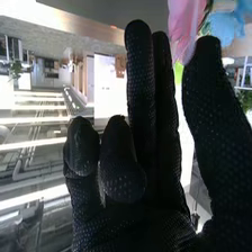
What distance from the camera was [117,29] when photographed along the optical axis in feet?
0.973

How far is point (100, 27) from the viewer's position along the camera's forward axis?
0.293 meters

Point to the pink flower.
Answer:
(182,25)

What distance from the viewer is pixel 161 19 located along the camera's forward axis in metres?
0.247

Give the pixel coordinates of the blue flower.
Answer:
[225, 25]
